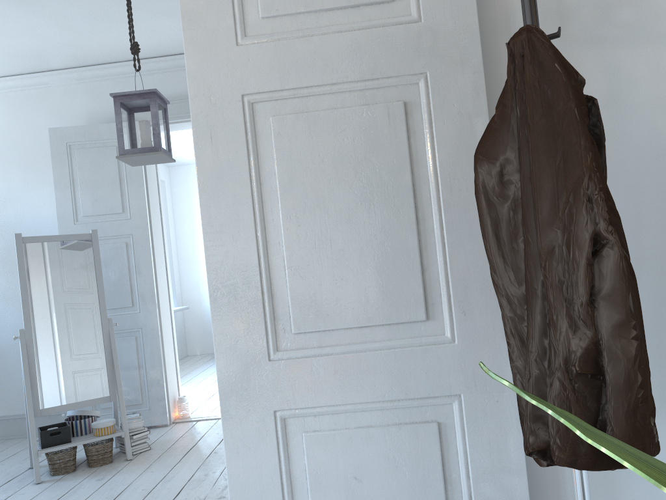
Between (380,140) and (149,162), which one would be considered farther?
(149,162)

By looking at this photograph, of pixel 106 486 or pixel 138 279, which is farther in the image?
pixel 138 279

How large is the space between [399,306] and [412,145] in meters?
0.36

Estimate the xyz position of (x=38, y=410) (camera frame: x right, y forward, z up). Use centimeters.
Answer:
(-180, 351, -91)

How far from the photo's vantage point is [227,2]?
1311 millimetres

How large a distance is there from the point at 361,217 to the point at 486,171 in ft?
1.22

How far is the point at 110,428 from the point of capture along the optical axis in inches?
143

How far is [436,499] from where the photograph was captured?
128cm

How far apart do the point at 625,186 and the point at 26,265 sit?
346cm

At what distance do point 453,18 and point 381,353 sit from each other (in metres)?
0.76

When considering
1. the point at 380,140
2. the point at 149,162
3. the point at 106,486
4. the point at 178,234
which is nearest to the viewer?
the point at 380,140

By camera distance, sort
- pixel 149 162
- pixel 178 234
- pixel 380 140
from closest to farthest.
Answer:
pixel 380 140 < pixel 149 162 < pixel 178 234

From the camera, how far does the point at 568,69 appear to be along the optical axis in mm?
936

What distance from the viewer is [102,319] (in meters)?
3.79

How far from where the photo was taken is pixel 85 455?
3840 mm

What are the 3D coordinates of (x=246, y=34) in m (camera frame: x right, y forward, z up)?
(-0.20, 1.32, 0.51)

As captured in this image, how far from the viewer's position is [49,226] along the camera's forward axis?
4.55 meters

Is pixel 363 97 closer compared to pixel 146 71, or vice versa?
pixel 363 97

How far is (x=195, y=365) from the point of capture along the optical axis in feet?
24.5

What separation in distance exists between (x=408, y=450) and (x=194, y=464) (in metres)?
2.49

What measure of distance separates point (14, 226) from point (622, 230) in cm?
471

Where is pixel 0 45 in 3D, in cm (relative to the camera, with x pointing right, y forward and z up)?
(-226, 392, 146)

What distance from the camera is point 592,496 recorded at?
1.34m
